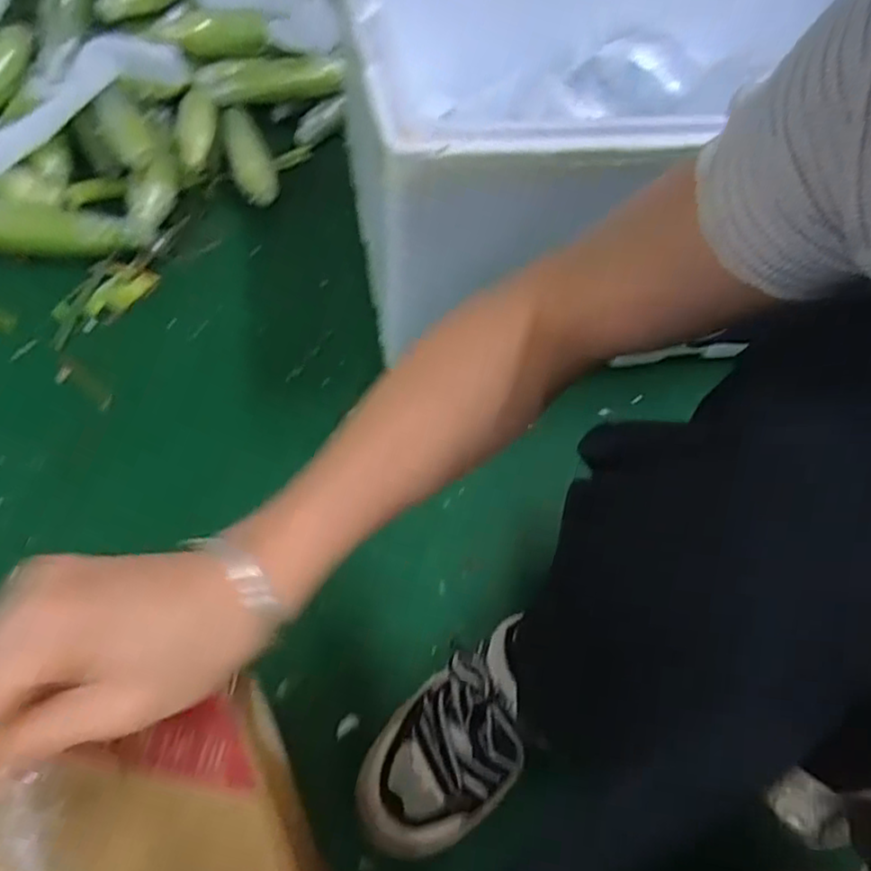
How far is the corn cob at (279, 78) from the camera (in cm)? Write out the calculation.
Edges: (195, 83), (343, 74)
Real size ≈ 21.5 cm
Apparent size = sqrt((343 - 195)^2 + (83 - 74)^2) = 148 px
Focal length ≈ 670 px
Depth = focal length * real size / apparent size = 670 * 21.5 / 148 = 97.3 cm
